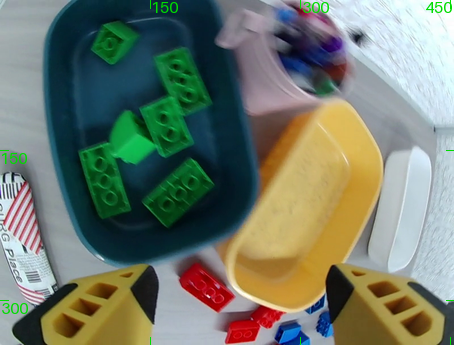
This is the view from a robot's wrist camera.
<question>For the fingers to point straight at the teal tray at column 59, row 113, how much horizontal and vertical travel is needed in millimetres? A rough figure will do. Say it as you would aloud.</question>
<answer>one hundred forty-eight millimetres left, then fifty-three millimetres up</answer>
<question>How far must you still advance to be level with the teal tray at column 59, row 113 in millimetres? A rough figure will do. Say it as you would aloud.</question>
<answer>ninety-nine millimetres</answer>
